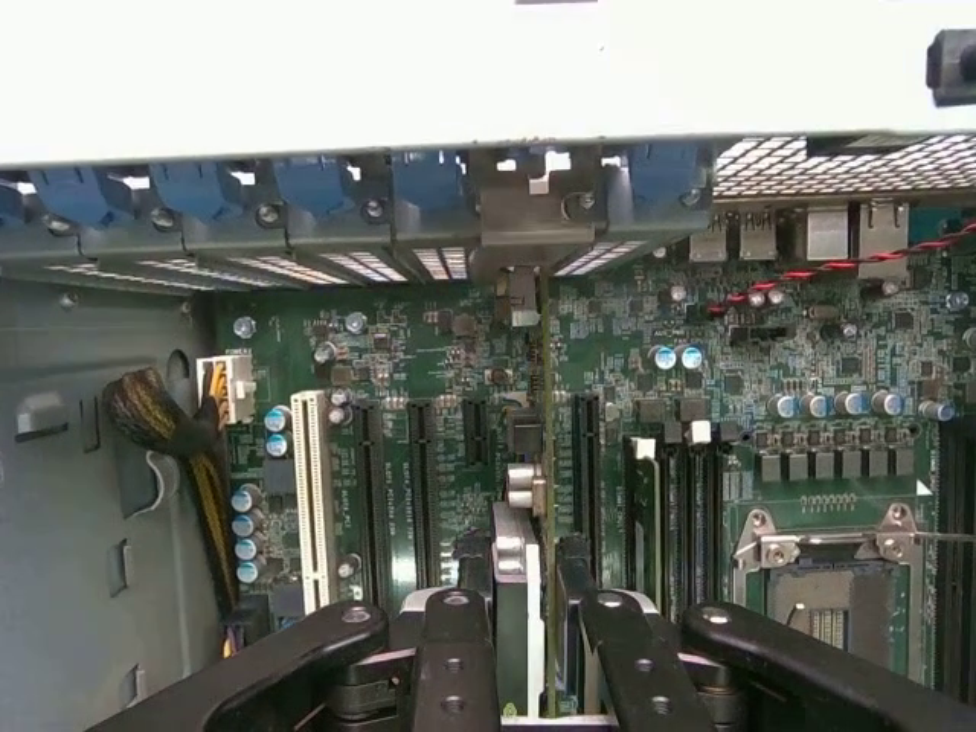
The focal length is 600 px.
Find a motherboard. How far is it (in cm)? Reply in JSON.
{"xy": [743, 453], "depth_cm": 23.1}
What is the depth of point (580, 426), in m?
0.221
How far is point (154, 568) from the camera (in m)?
0.188
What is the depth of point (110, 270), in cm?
13.1
